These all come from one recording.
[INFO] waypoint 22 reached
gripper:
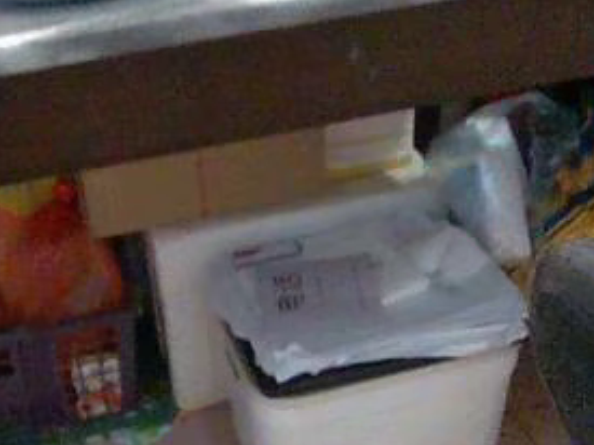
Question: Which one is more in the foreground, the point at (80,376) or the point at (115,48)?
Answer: the point at (115,48)

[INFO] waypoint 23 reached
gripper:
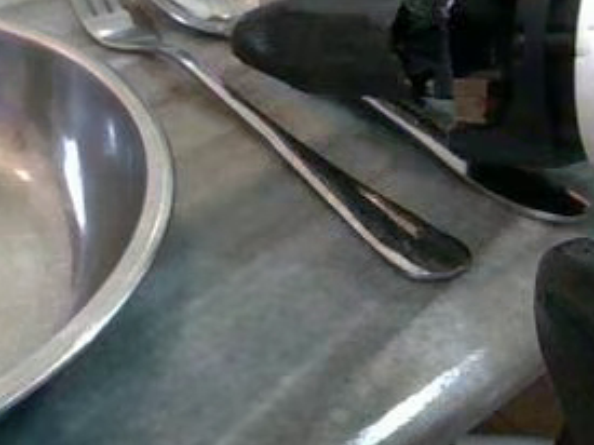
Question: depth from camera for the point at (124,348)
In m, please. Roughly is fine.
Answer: 0.18 meters

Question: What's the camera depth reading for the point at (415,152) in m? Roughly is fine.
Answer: 0.25 meters

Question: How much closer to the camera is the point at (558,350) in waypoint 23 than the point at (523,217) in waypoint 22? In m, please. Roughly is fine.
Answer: 0.99 meters

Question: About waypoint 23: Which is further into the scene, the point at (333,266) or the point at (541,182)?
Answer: the point at (541,182)

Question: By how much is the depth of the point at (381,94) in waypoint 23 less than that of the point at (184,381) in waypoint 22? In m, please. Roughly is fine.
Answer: 0.95 meters

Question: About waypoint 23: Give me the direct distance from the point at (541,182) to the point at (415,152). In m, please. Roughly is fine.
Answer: 0.03 meters

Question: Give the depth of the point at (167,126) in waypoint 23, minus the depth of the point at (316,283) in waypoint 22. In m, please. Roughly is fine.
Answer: -0.78 meters

